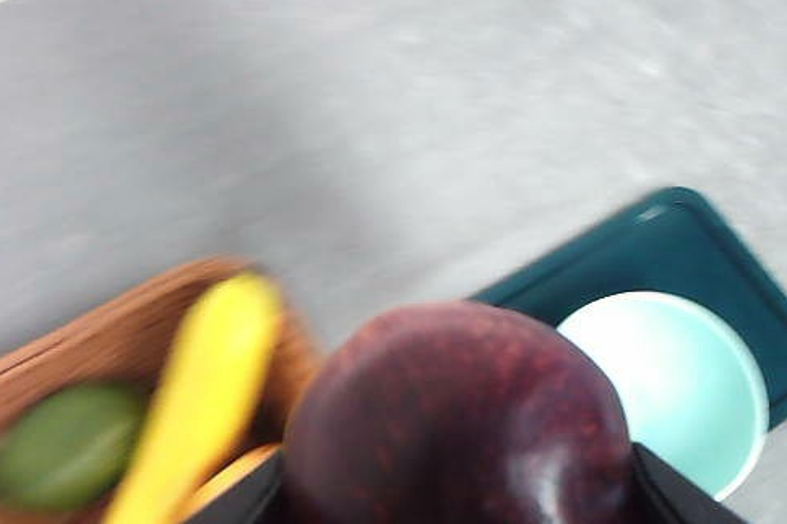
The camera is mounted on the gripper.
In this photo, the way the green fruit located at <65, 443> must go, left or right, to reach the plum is right.
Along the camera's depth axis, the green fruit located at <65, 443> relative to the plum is farther.
